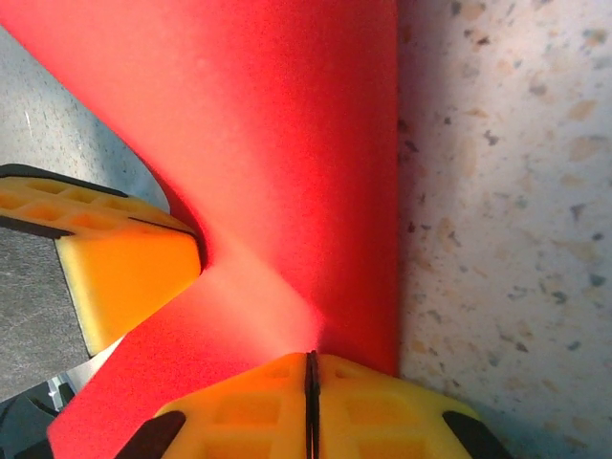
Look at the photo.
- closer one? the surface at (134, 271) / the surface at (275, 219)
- The surface at (275, 219)
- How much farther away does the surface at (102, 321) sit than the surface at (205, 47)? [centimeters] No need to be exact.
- Around 3 cm
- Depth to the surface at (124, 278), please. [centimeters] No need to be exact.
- Around 10 cm
